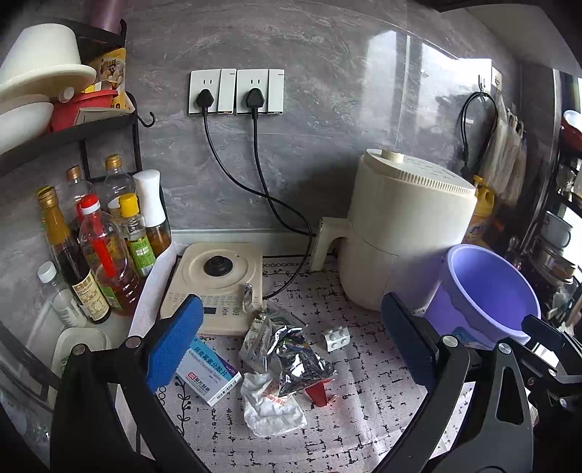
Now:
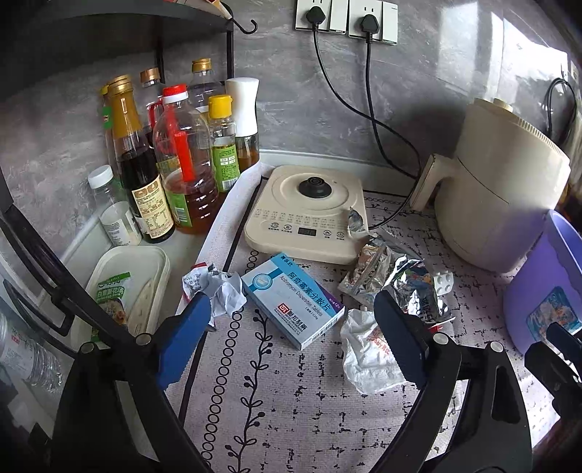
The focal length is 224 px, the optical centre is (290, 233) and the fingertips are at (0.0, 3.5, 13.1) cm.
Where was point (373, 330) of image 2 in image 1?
[266, 388]
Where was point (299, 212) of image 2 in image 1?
[203, 292]
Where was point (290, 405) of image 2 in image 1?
[210, 446]
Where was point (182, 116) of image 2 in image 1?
[99, 223]
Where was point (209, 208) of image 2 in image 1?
[134, 293]
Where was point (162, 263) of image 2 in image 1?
[104, 342]
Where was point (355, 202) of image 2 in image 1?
[253, 275]
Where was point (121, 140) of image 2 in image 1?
[56, 245]
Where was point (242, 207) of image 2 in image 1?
[160, 289]
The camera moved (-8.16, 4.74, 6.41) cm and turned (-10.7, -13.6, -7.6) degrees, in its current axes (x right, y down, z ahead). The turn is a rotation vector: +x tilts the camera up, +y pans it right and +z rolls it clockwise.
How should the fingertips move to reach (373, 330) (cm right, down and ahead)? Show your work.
Match in image 1: (266, 388)
Lens distortion: too large to triangulate
Depth by eye: about 20.8 cm
Right of the camera: about 8.7 cm
Down from the camera: about 10.3 cm
Offset = (right, down, depth) - fingertips = (8.7, 10.3, 20.8) - (0.0, 3.5, 13.1) = (8.7, 6.8, 7.7) cm
Between the fingers? no
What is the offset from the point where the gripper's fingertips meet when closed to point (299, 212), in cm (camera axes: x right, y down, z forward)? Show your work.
Match in image 1: (203, 292)
Lens distortion: too large to triangulate
Depth by eye: about 33.0 cm
Right of the camera = (x - centre x) * depth / focal length = (299 - 290) * 33.0 / 224 = 1.3 cm
Down from the camera = (y - centre y) * depth / focal length = (212 - 233) * 33.0 / 224 = -3.1 cm
Offset = (right, down, depth) - fingertips = (1.3, -3.1, 33.0) - (0.0, 3.5, 13.1) = (1.3, -6.6, 19.9) cm
Between the fingers? no
